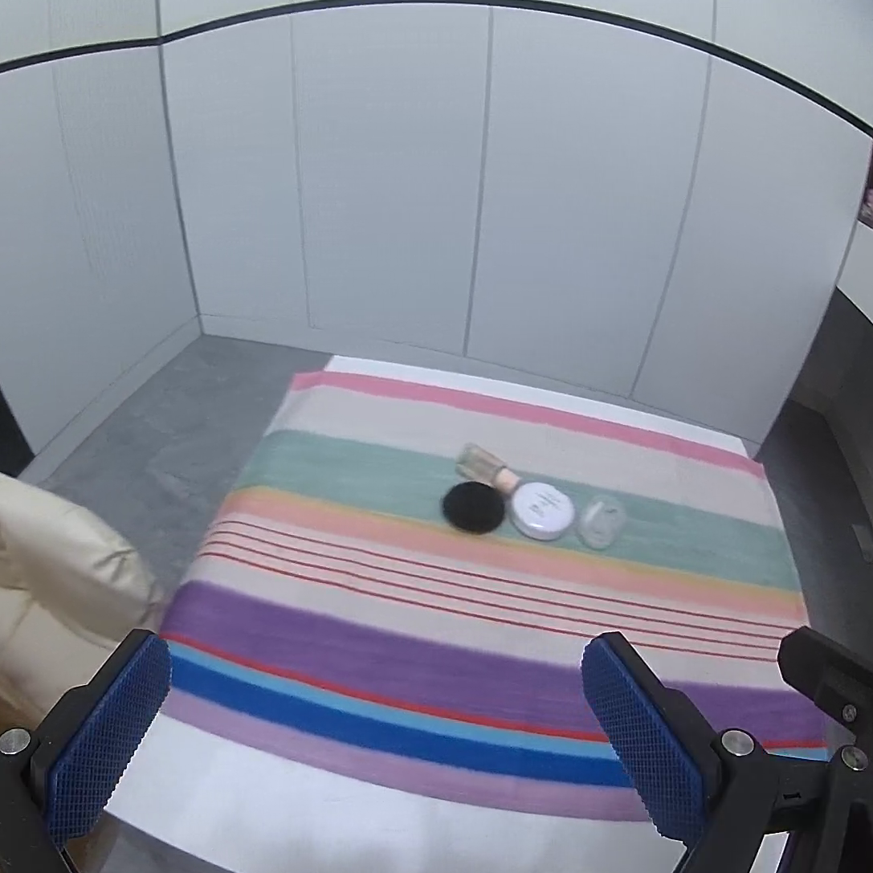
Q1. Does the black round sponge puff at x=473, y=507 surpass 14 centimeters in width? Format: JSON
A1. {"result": false}

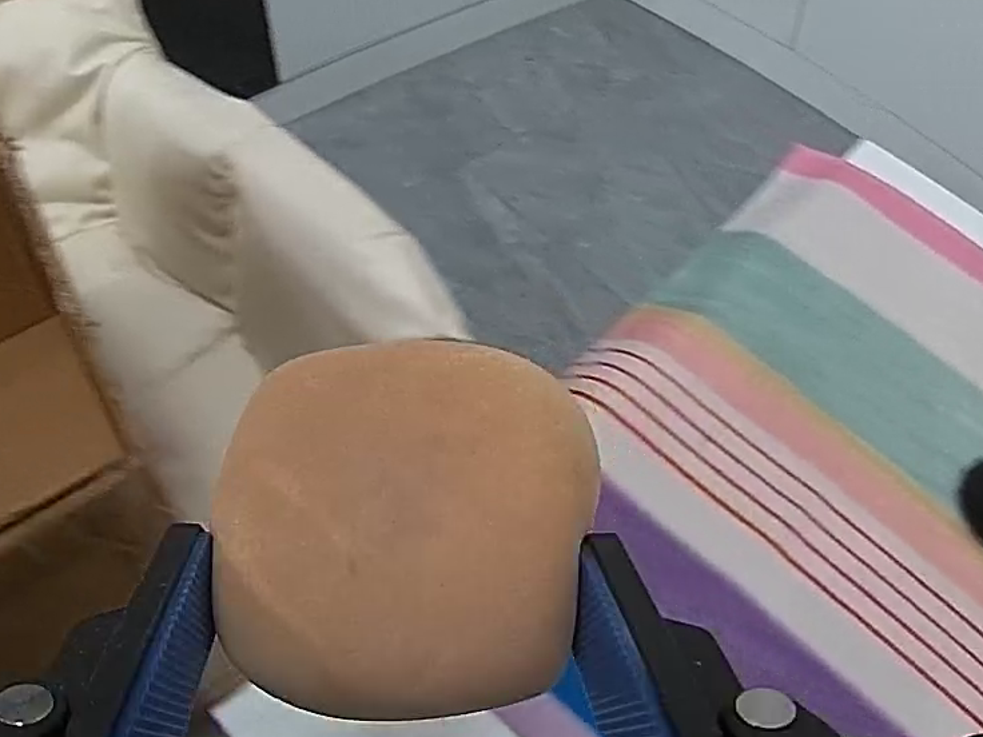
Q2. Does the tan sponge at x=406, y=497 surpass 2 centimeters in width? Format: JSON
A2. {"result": true}

